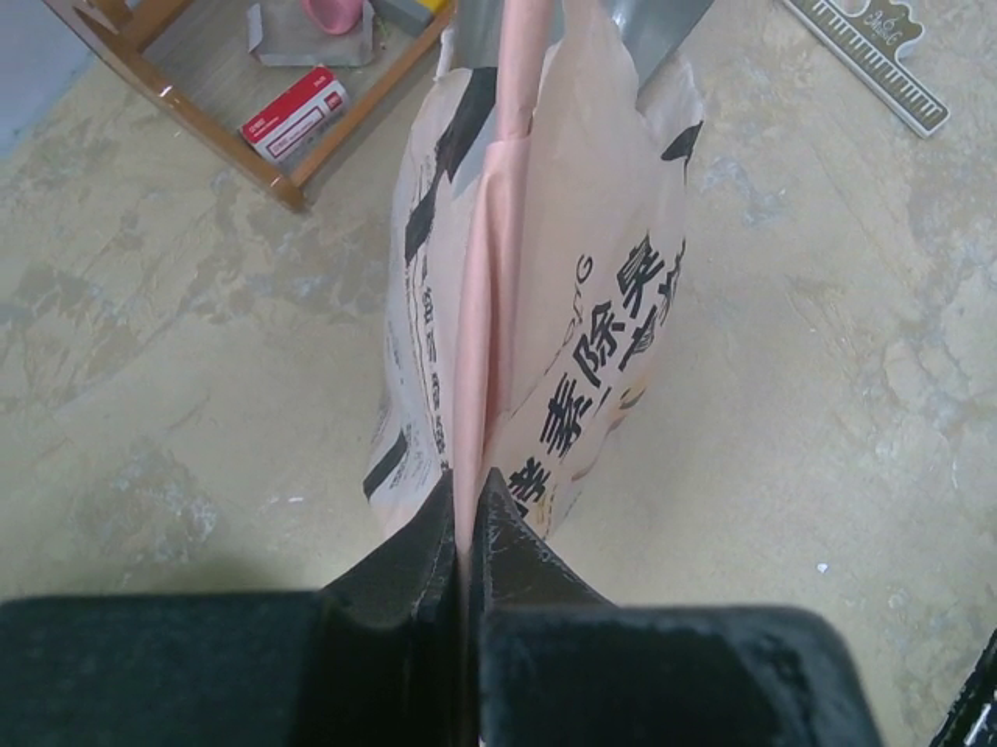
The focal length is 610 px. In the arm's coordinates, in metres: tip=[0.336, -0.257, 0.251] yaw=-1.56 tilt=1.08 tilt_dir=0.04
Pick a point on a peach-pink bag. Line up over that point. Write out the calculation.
Peach-pink bag: at (538, 210)
Spot straight below the gripper: (472, 480)
Offset right in the picture ~ 0.017 m
Offset up in the picture ~ 0.053 m
Picture right, in the arm's axes = (cos(yaw), sin(yaw)) = (cos(-1.56), sin(-1.56)) = (0.011, -1.000)
Picture up, in the arm's axes = (-sin(yaw), cos(yaw)) = (1.000, 0.011)
Move = offset right * picture right + offset up * picture up = 0.017 * (0.011, -1.000) + 0.053 * (1.000, 0.011) = (0.053, -0.016) m
Target = tip + move = (0.336, -0.257) + (0.053, -0.016) = (0.389, -0.273) m
Distance to move = sqrt(0.053**2 + (-0.016)**2) = 0.055 m
Lined up before the move (within 0.02 m)? 0.055 >= 0.02, so no
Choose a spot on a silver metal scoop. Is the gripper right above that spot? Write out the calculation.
Silver metal scoop: at (656, 27)
Spot straight below the gripper: (472, 480)
Offset right in the picture ~ 0.053 m
Offset up in the picture ~ 0.135 m
Picture right, in the arm's axes = (cos(yaw), sin(yaw)) = (cos(-1.56), sin(-1.56)) = (0.011, -1.000)
Picture up, in the arm's axes = (-sin(yaw), cos(yaw)) = (1.000, 0.011)
Move = offset right * picture right + offset up * picture up = 0.053 * (0.011, -1.000) + 0.135 * (1.000, 0.011) = (0.136, -0.052) m
Target = tip + move = (0.336, -0.257) + (0.136, -0.052) = (0.472, -0.309) m
Distance to move = sqrt(0.136**2 + (-0.052)**2) = 0.146 m
Lined up (within 0.02 m)? 0.146 >= 0.02, so no
